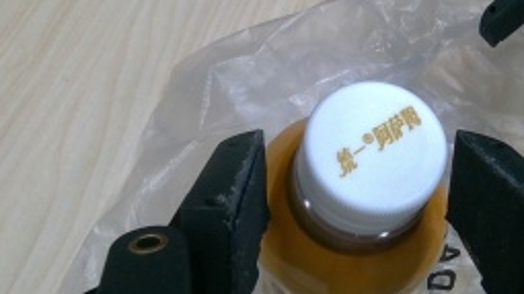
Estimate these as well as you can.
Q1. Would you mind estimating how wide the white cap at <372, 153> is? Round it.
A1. Around 3cm.

